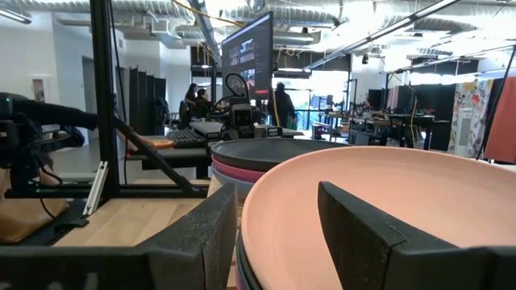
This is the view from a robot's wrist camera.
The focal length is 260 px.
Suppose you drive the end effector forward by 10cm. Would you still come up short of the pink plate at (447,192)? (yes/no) no
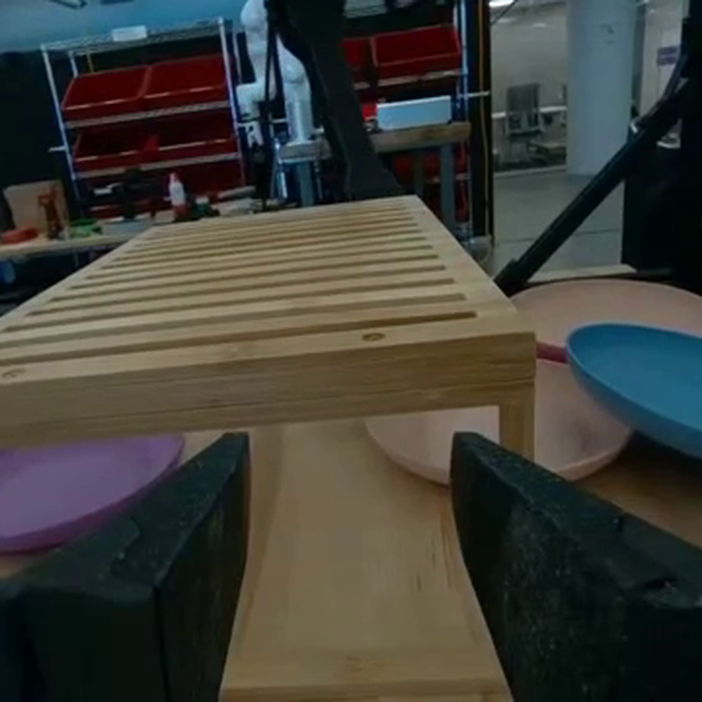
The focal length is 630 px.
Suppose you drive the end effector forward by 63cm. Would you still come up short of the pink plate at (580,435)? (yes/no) no
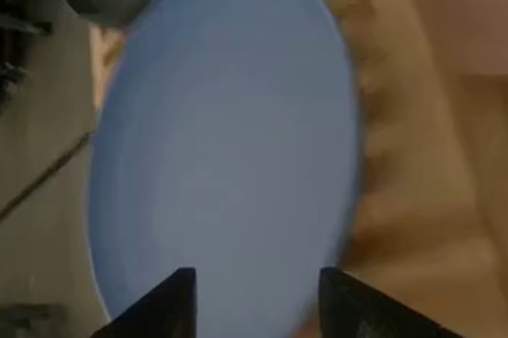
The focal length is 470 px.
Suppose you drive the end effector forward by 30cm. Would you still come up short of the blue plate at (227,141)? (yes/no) no
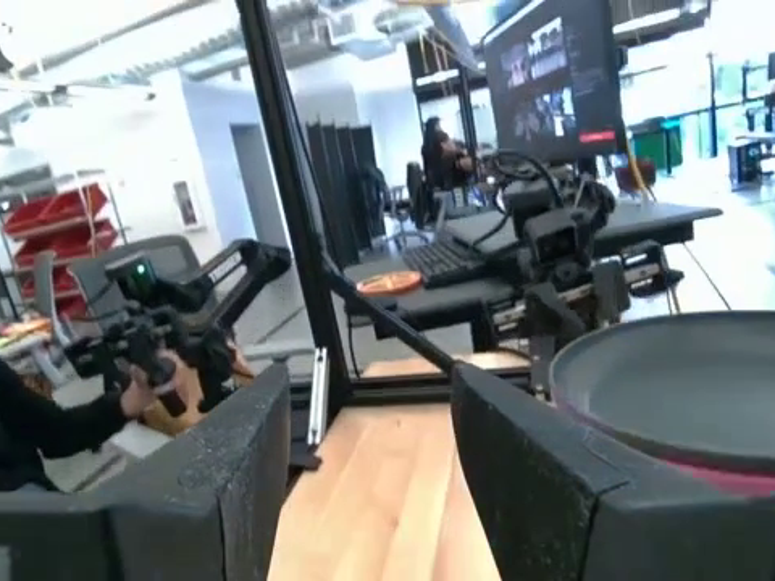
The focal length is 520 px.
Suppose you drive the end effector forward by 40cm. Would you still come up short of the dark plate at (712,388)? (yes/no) no
